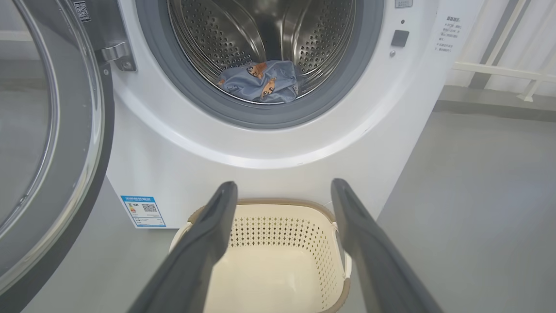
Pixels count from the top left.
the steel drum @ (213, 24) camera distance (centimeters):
58
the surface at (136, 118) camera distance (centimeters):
36
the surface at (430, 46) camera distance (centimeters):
31
